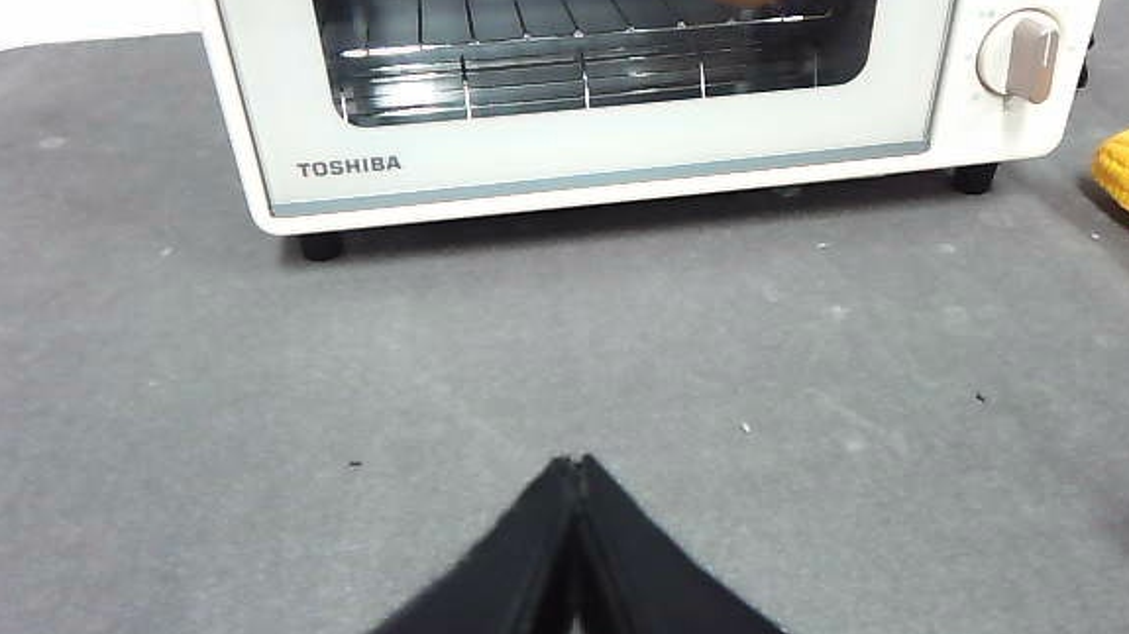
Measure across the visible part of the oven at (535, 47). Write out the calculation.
True span ≈ 35.7 cm
Edge pixels: (207, 47), (1088, 47)
Span in the image = 1088 − 207 = 881 px
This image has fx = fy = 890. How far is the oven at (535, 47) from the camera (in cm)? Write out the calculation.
Distance from the camera = focal length × true span / span in the image = 890 × 35.7 / 881 = 36.1 cm
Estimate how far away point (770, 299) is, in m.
0.368
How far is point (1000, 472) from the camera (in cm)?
28.5
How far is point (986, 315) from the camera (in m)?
0.355
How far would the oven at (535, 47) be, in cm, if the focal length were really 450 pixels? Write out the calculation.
Distance from the camera = focal length × true span / span in the image = 450 × 35.7 / 881 = 18.2 cm
